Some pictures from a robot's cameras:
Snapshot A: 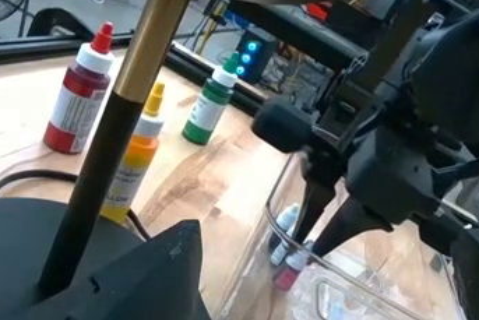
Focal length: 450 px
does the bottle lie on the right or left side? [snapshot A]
Left.

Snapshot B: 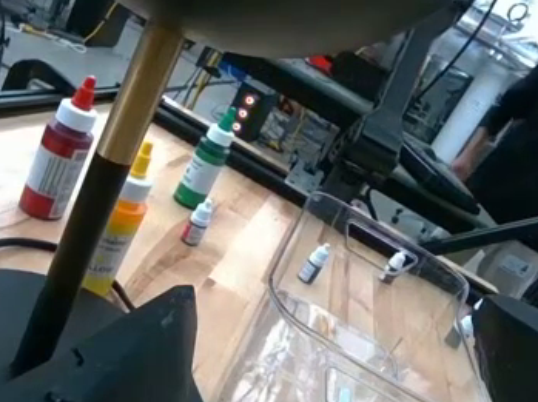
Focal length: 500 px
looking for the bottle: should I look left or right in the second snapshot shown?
Left.

